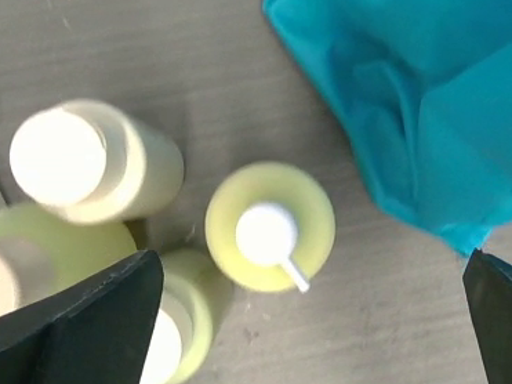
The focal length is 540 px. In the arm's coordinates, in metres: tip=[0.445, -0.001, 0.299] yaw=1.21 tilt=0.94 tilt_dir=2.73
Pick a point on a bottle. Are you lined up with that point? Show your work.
Bottle: pixel (86, 160)
Where the gripper would land, going straight down: (297, 249)
Error right in the picture ≈ -0.105 m
Error up in the picture ≈ 0.043 m
Picture right, in the arm's axes = (cos(yaw), sin(yaw)) = (cos(1.21), sin(1.21)) = (0.353, 0.936)
Picture up, in the arm's axes = (-sin(yaw), cos(yaw)) = (-0.936, 0.353)
Move = error right × picture right + error up × picture up = -0.105 × (0.353, 0.936) + 0.043 × (-0.936, 0.353) = (-0.077, -0.083) m
Goal = tip + move = (0.445, -0.001) + (-0.077, -0.083) = (0.368, -0.084) m
Distance to move = √((-0.077)² + (-0.083)²) = 0.113 m
Lined up (within 0.02 m)? 0.113 ≥ 0.02, so no
